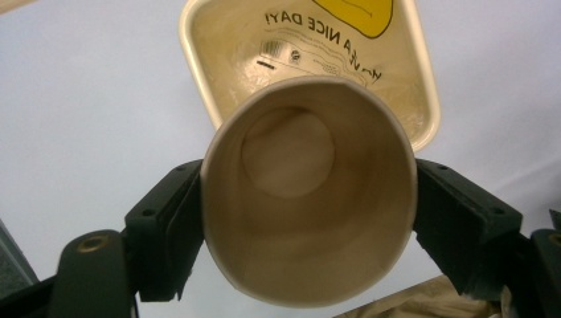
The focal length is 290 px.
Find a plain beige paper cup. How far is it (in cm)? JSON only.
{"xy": [308, 174], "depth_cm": 16.5}
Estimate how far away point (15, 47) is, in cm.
30.6
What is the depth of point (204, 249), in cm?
37.2
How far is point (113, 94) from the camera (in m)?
0.324
